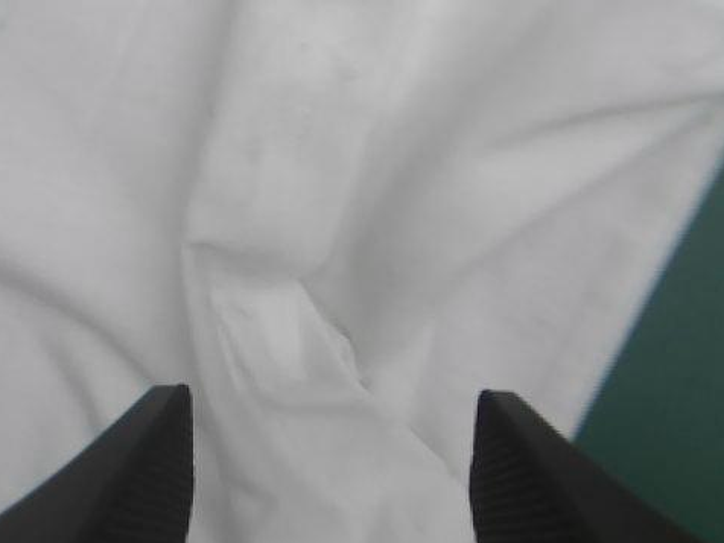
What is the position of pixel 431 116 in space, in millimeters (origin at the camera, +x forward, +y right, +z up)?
(172, 16, 36)

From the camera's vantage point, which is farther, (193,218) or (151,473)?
(193,218)

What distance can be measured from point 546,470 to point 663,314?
104 millimetres

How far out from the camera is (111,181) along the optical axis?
0.18 meters

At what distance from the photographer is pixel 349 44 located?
17.1 cm

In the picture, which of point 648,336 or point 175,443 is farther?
point 648,336

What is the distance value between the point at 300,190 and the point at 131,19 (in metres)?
0.06

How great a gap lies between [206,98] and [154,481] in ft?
0.34

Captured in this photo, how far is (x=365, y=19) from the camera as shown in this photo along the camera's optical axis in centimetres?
16.9

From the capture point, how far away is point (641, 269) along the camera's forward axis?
0.18 m

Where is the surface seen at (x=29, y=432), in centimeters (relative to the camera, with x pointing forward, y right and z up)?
(20.8, -9.2, -4.5)

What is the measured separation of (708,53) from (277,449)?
0.14m

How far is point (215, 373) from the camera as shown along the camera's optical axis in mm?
196

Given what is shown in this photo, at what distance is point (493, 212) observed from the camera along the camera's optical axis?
175 millimetres

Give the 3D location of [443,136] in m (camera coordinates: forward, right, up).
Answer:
(0.173, 0.019, 0.031)

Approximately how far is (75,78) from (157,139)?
25 millimetres

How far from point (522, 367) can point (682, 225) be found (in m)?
0.05

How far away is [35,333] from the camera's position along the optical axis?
0.653 ft

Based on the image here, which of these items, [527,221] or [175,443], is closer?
[175,443]

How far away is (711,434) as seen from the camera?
192mm

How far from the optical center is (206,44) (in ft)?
0.57
